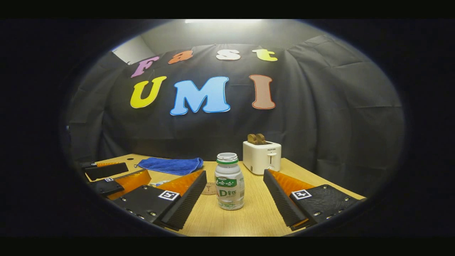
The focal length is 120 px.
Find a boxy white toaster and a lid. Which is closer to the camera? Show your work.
Boxy white toaster: pixel (261, 155), depth ≈ 42.6 cm
Lid: pixel (226, 158), depth ≈ 18.9 cm
Compare the depths: 18.9 < 42.6
Answer: lid
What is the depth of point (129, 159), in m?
0.64
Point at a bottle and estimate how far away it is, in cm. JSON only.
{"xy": [229, 182], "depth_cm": 19.6}
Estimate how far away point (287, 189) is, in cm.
8.7
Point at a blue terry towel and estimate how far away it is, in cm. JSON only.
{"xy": [180, 167], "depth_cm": 51.4}
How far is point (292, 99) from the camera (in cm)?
59.8
